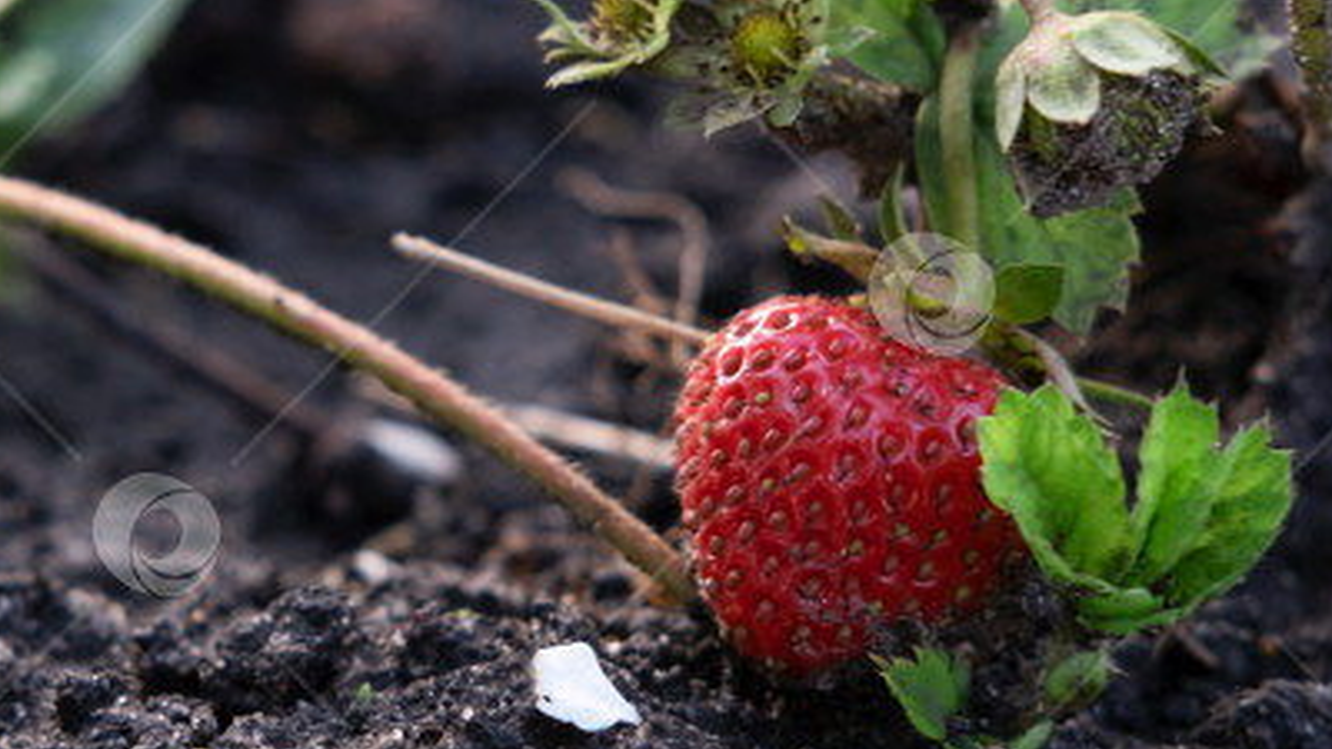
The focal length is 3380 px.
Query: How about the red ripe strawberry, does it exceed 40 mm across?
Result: no
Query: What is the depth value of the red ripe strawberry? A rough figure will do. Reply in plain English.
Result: In camera coordinates, the red ripe strawberry has a depth of 283 mm.
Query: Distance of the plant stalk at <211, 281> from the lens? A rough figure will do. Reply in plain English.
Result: Along the camera's viewing axis, the plant stalk at <211, 281> is 322 mm out.
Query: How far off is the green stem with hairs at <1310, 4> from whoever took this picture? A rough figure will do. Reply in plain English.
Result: The distance from the camera to the green stem with hairs at <1310, 4> is 301 mm.
